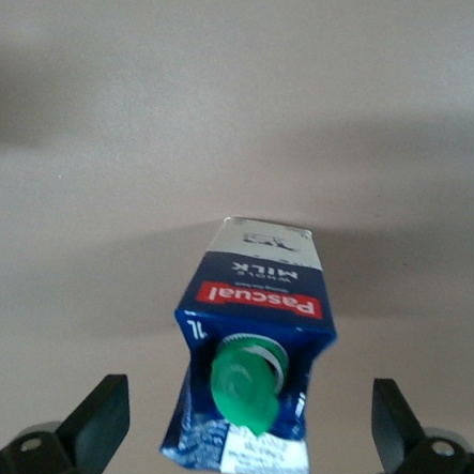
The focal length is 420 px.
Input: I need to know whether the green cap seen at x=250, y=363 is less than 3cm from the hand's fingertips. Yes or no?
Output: yes
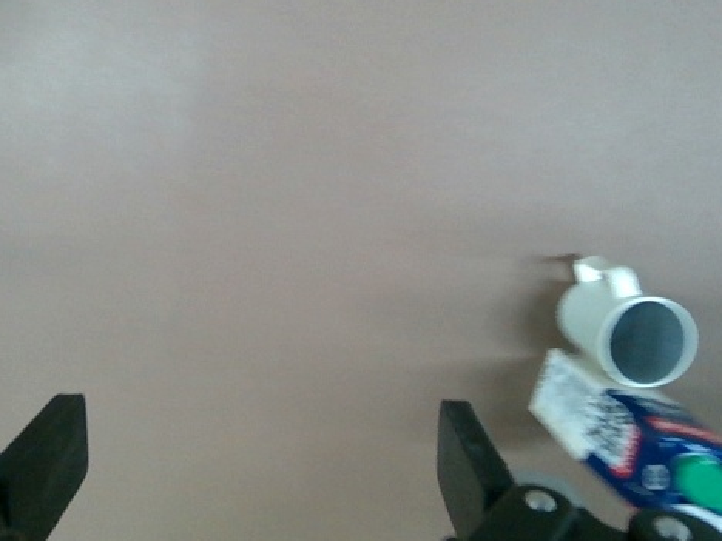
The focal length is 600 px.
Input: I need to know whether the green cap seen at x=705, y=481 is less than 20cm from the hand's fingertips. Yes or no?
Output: no
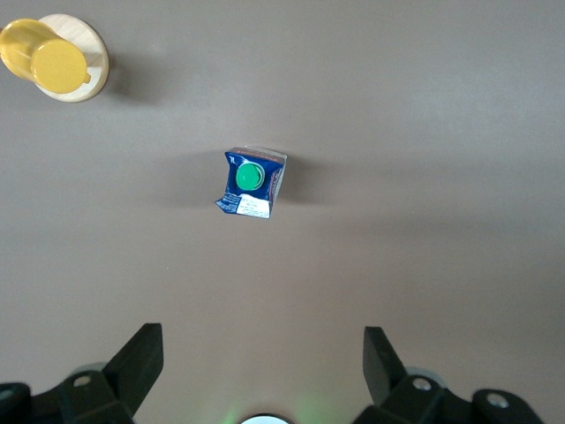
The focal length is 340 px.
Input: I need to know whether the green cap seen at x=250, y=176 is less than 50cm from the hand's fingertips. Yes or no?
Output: yes
